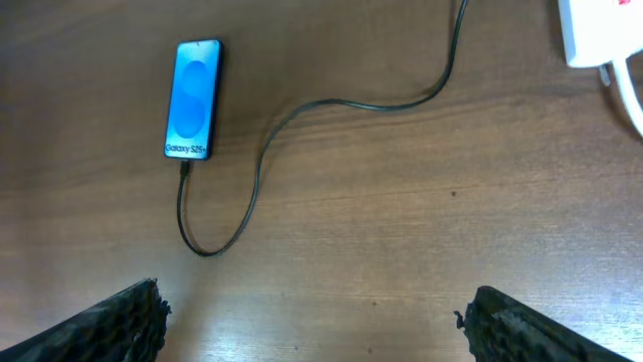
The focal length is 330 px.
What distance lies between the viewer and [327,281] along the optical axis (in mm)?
355

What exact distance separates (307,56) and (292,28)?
0.044m

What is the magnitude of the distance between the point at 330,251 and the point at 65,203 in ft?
1.452

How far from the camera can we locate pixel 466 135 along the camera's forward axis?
31.9 centimetres

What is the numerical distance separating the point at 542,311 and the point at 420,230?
123 mm

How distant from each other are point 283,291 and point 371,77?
10.14 inches

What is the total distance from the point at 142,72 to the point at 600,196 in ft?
1.865

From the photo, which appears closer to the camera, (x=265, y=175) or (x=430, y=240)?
(x=430, y=240)

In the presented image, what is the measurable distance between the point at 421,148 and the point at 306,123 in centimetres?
13.1

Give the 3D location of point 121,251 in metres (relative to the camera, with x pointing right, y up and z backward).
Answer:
(-0.282, -0.103, -0.462)

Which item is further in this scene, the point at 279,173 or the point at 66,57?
the point at 66,57

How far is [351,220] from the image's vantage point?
0.351 metres

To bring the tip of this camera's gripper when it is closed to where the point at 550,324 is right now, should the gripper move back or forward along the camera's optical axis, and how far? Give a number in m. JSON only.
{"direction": "back", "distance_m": 0.027}

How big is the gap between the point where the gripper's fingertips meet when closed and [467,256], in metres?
0.260

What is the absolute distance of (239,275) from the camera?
39.3 centimetres

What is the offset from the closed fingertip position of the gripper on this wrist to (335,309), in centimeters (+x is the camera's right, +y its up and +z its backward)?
(1.8, -10.4, -25.5)

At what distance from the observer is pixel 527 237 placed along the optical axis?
29.4 centimetres

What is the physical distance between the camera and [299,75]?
0.387 meters

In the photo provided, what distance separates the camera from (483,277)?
11.95 inches

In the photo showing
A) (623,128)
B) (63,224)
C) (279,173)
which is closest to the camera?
(623,128)

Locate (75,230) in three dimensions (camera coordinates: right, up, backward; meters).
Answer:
(-0.375, -0.078, -0.499)

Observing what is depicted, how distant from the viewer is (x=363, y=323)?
33.8 cm

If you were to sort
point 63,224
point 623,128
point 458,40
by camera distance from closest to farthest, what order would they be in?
1. point 623,128
2. point 458,40
3. point 63,224

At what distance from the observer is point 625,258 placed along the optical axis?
0.269 metres

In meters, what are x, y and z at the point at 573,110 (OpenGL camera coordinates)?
(0.229, 0.063, -0.290)

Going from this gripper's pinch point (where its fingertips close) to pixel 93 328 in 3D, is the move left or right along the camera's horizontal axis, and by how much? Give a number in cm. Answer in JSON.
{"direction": "left", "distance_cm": 4.6}

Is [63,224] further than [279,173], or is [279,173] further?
[63,224]
